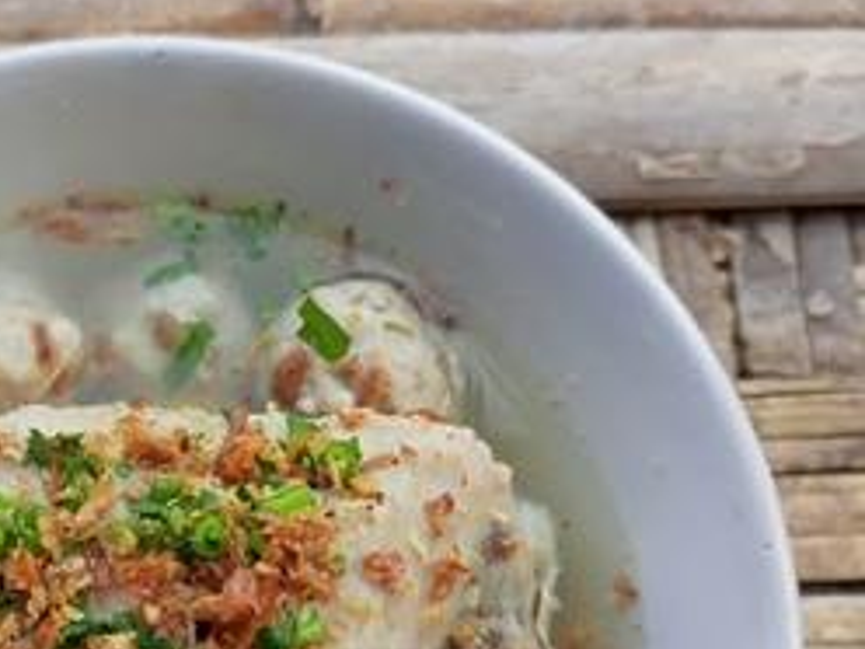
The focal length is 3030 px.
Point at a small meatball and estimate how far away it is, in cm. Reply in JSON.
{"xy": [371, 357], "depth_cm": 41.8}
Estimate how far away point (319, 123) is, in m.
0.414
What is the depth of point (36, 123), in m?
0.417
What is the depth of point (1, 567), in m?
0.372
